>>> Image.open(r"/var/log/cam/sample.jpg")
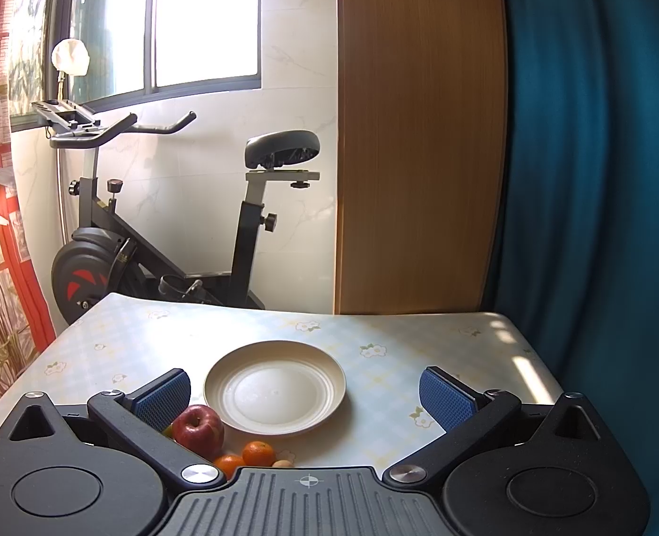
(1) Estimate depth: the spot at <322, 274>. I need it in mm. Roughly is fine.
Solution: 1352 mm
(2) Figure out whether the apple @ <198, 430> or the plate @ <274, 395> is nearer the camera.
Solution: the apple
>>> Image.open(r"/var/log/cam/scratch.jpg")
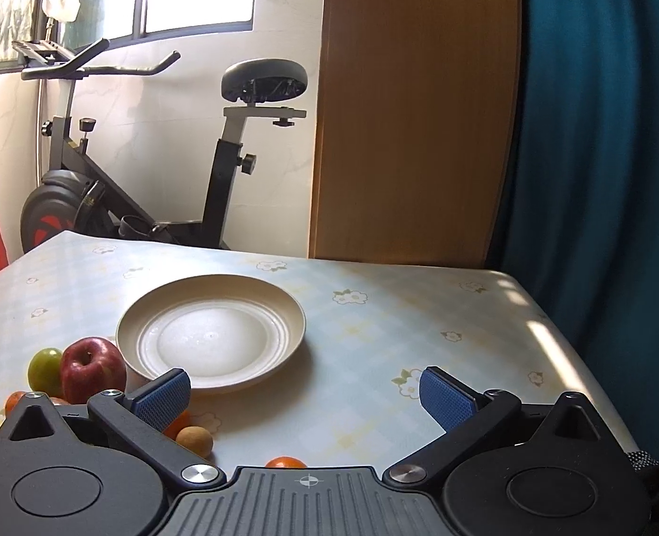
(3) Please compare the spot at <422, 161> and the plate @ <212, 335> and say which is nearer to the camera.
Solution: the plate @ <212, 335>
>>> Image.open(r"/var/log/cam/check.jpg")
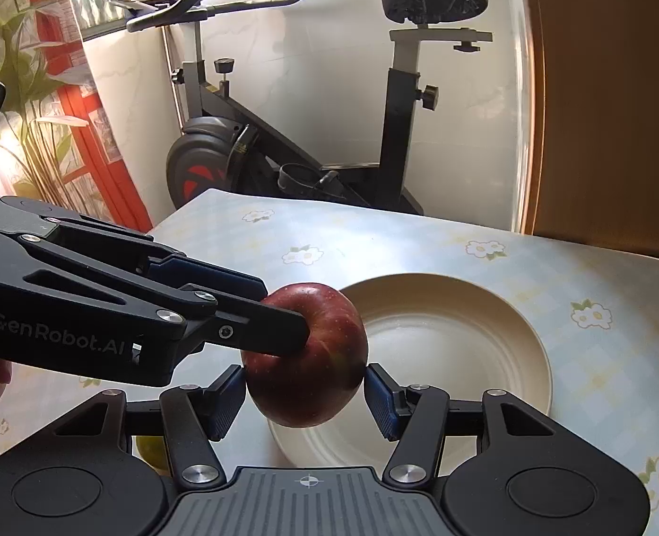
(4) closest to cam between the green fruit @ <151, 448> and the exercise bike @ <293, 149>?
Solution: the green fruit
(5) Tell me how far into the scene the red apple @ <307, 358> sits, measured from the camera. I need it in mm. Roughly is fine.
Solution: 126 mm
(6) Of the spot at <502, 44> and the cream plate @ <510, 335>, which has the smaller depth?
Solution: the cream plate @ <510, 335>
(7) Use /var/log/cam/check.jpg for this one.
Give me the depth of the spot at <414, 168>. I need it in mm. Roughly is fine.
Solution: 1038 mm
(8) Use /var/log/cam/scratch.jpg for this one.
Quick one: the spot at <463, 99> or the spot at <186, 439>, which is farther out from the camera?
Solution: the spot at <463, 99>
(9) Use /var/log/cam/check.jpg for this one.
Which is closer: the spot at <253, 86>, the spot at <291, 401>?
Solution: the spot at <291, 401>
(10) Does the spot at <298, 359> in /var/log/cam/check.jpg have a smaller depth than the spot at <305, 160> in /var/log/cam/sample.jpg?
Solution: yes
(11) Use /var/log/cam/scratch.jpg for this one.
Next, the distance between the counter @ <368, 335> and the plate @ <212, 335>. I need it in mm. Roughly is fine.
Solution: 168 mm
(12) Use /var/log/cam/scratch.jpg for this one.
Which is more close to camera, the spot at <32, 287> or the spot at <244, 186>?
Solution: the spot at <32, 287>
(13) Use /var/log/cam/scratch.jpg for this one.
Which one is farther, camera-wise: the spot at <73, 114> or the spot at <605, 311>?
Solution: the spot at <73, 114>
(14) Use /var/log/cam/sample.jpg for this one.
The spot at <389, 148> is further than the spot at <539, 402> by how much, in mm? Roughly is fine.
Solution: 154 mm
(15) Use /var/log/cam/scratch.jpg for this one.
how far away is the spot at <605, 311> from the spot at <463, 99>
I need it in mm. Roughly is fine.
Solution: 369 mm
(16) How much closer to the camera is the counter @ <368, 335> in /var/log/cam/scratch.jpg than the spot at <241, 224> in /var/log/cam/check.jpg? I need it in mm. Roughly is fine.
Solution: 100 mm
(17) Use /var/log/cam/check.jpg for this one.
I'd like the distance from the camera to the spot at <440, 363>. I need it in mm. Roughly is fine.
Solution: 243 mm
